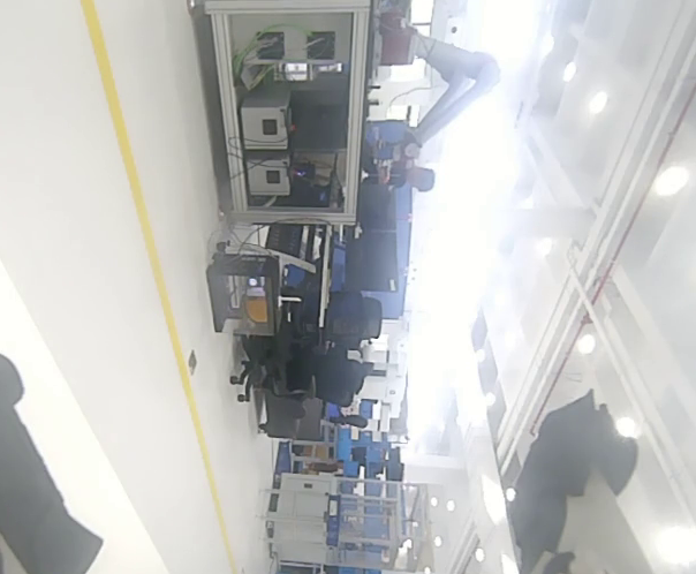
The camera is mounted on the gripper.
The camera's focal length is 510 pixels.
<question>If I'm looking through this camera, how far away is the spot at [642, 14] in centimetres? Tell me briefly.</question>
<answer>Roughly 701 cm from the viewpoint.</answer>
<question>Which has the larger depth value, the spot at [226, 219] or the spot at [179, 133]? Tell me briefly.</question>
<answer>The spot at [226, 219], it's more distant.</answer>
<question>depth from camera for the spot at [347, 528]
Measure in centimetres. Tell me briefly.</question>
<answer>Close to 568 cm.</answer>
